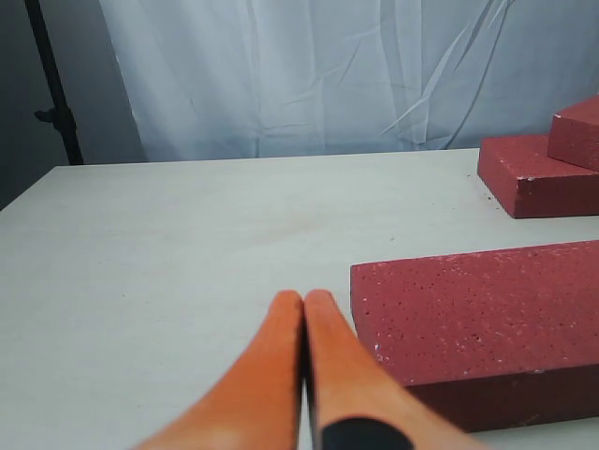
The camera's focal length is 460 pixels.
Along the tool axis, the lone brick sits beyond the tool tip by 0.160 metres.
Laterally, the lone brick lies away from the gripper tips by 0.124 metres to the right.
